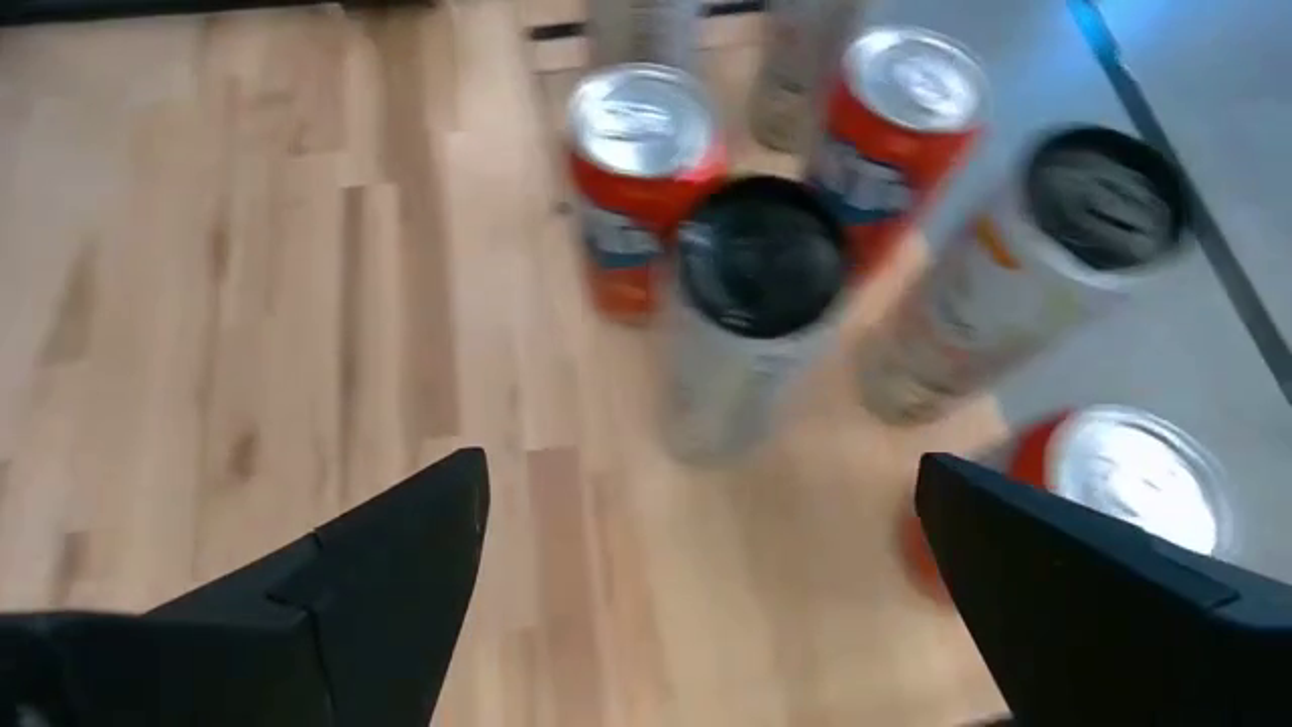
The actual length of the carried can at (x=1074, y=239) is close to 15.9 cm.
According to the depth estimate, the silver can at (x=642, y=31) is 28.9 cm from the camera.
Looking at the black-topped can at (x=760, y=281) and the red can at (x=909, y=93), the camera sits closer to the black-topped can.
